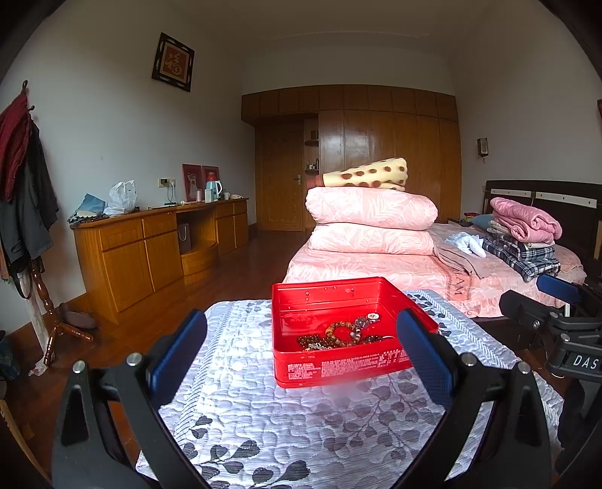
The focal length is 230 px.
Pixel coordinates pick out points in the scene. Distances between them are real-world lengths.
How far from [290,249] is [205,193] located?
1299 mm

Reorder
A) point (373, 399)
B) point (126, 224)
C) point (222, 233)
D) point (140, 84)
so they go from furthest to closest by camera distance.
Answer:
point (222, 233) > point (140, 84) > point (126, 224) > point (373, 399)

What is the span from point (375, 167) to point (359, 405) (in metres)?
1.059

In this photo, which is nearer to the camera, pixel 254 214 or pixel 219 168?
pixel 219 168

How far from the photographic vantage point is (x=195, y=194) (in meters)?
2.551

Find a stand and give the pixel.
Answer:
(47,302)

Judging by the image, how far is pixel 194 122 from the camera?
233.6 centimetres

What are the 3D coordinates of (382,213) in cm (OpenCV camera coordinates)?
(36.5, -15.7, 101.4)

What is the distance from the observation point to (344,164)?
331.4cm

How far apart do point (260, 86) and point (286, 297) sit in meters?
4.053

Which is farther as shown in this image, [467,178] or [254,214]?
[254,214]

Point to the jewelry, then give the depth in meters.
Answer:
(344,334), 0.395 meters

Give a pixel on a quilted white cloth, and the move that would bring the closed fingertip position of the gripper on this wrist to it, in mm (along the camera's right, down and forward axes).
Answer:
[263,413], offset (-48, 169, 96)

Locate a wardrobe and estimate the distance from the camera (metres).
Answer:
[395, 150], 3.087 metres

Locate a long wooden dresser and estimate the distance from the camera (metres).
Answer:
[158, 245], 1.491 metres

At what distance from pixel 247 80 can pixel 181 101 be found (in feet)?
5.981

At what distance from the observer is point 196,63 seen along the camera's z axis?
6.756 ft

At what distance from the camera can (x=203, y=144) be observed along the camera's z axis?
2.590 meters

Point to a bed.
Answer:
(376, 271)

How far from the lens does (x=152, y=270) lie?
1.435 meters

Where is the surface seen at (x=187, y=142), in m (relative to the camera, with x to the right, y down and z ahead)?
(-1.353, -1.233, 2.283)

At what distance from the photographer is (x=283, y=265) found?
7.921 ft

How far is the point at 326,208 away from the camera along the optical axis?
1.072 metres
